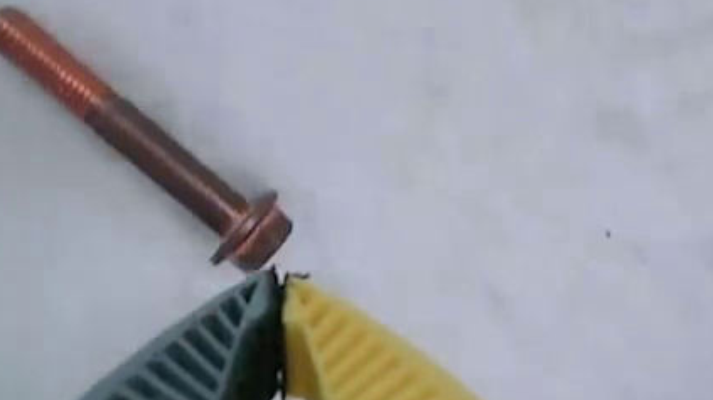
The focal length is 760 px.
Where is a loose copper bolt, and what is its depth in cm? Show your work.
Location: (132, 137)
Endpoints: (19, 8), (272, 256)
Apparent span = sqrt((272 - 19)**2 + (256 - 8)**2) = 354 px
Actual span ~ 7.4 cm
Depth = focal length * actual span / apparent span = 760 * 7.4 / 354 = 15.9 cm
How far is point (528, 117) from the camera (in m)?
0.16
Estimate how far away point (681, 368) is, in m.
0.18
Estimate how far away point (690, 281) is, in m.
0.17
